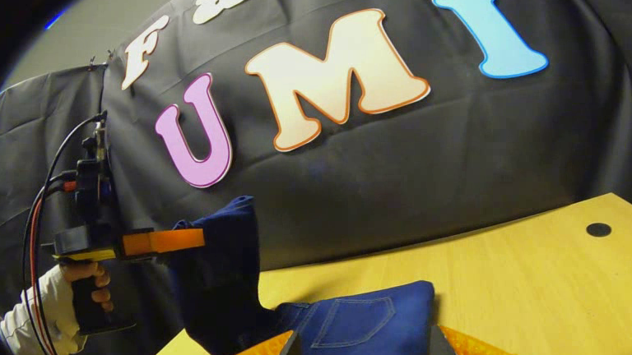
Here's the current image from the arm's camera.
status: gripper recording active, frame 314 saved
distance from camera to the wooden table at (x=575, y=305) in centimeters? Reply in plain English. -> Seen from the camera, the wooden table at (x=575, y=305) lies at a depth of 16.5 centimeters.
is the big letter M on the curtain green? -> No, the M is cream with an orange-brown edge.
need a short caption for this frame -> Dark blue jeans being handled on a wooden table in front of a black curtain with letters.
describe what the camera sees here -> A hand-held gripper with orange fingers is by a pair of dark blue jeans on a light wooden table, with colorful letters on a black curtain behind.
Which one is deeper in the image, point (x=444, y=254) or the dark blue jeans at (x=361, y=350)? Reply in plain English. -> Of the two, the dark blue jeans at (x=361, y=350) and point (x=444, y=254), the farther is point (x=444, y=254).
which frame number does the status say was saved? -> frame 314
